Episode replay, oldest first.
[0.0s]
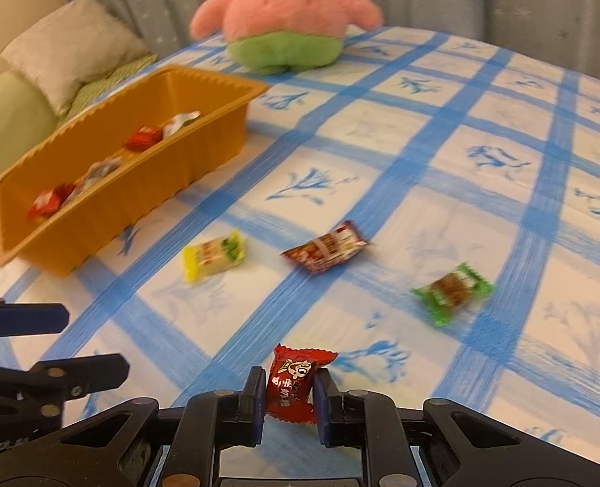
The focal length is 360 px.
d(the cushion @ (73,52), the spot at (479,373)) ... 139 centimeters
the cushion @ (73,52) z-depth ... 97 centimeters
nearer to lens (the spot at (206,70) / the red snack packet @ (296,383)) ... the red snack packet @ (296,383)
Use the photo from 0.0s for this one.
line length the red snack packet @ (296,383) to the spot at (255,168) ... 23 centimeters
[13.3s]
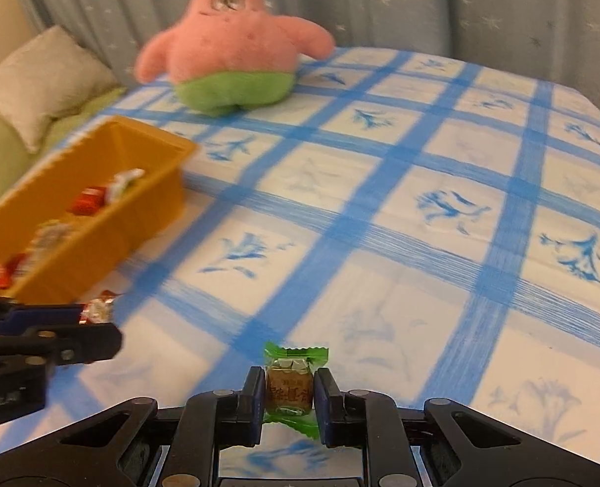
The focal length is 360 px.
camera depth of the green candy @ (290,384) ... 13 centimeters
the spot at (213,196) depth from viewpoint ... 34 centimeters
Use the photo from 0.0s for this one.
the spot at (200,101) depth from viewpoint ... 39 centimeters
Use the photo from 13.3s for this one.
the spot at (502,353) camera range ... 19 centimeters
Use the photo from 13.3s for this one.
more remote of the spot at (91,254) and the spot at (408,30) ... the spot at (408,30)
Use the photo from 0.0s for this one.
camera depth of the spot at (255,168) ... 33 centimeters
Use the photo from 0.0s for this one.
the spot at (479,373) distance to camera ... 17 centimeters
